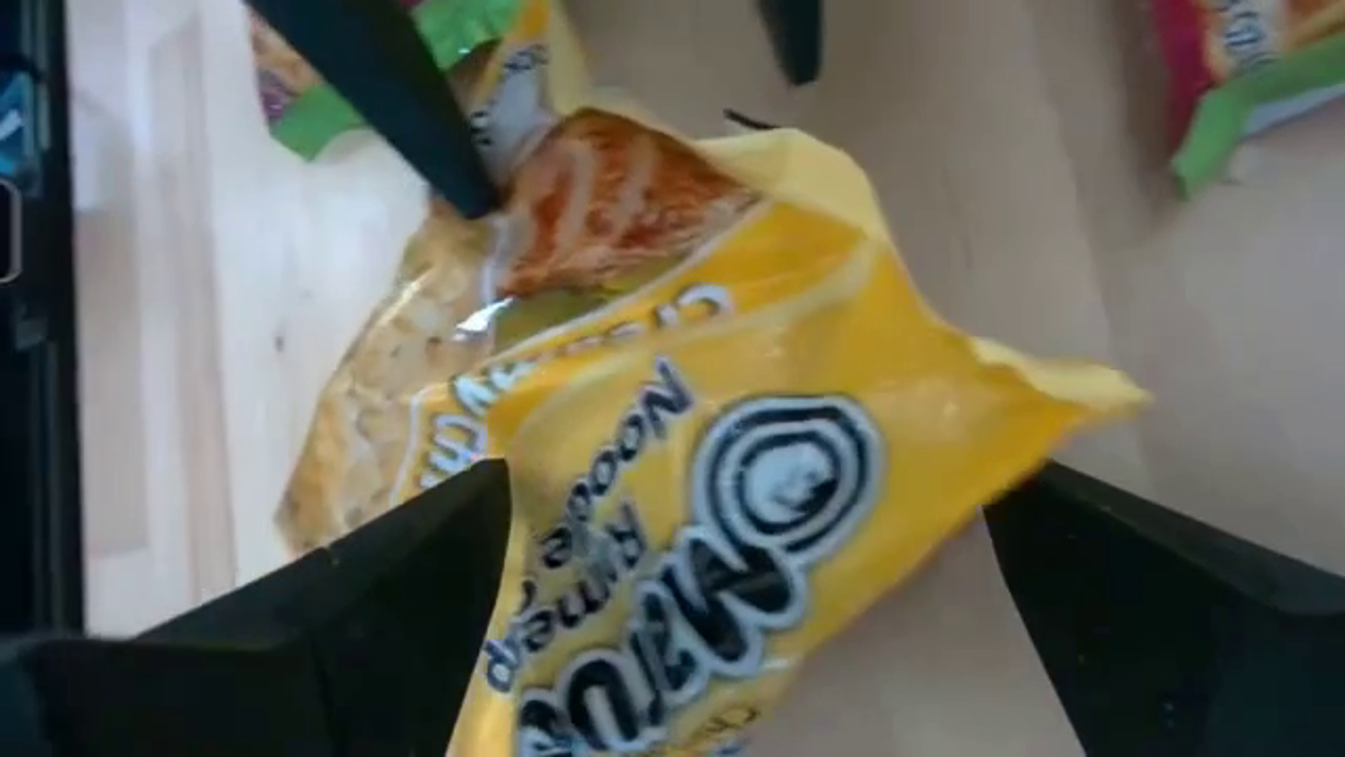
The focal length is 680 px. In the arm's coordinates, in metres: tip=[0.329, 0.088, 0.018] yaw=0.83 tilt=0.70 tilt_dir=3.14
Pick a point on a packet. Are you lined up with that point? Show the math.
Packet: at (1253, 51)
Where the gripper would land if lowered vertically: (736, 495)
Error right in the picture ≈ 0.069 m
Error up in the picture ≈ 0.054 m
Picture right, in the arm's axes = (cos(yaw), sin(yaw)) = (cos(0.83), sin(0.83)) = (0.675, 0.738)
Picture up, in the arm's axes = (-sin(yaw), cos(yaw)) = (-0.738, 0.675)
Move = error right · picture right + error up · picture up = 0.069 · (0.675, 0.738) + 0.054 · (-0.738, 0.675) = (0.007, 0.087) m
Target = tip + move = (0.329, 0.088) + (0.007, 0.087) = (0.336, 0.175) m
Distance to move = √(0.007² + 0.087²) = 0.087 m
Lined up (within 0.02 m)? 0.087 ≥ 0.02, so no
